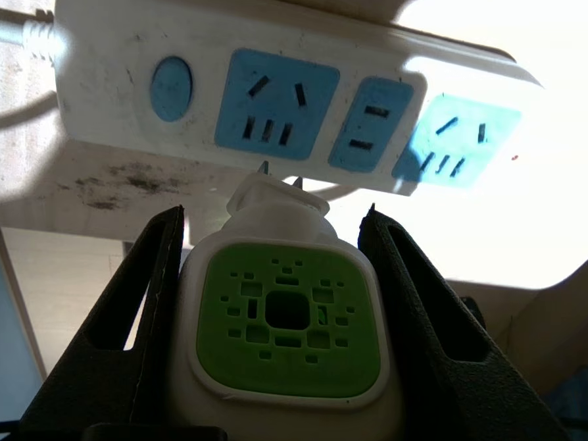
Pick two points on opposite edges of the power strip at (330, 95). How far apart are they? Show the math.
Actual size ≈ 16.9 cm
Edge pixels: (61, 50), (516, 127)
Size in the image = √((516 - 61)² + (127 - 50)²) = 461 px
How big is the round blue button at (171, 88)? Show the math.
Actual size ≈ 2.2 cm
Edge pixels: (171, 56), (171, 121)
Size in the image = 121 - 56 = 65 px
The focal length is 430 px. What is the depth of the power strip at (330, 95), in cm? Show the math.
Distance from the camera = focal length · actual size / size in the image = 430 · 16.9 / 461 = 15.8 cm
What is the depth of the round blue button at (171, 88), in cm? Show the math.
Distance from the camera = focal length · actual size / size in the image = 430 · 2.2 / 65 = 14.6 cm
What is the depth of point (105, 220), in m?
0.211
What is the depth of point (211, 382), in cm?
7.7
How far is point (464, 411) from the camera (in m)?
0.069
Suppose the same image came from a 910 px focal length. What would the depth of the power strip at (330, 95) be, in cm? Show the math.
Distance from the camera = focal length · actual size / size in the image = 910 · 16.9 / 461 = 33.4 cm
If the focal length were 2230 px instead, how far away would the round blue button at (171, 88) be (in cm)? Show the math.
Distance from the camera = focal length · actual size / size in the image = 2230 · 2.2 / 65 = 75.5 cm
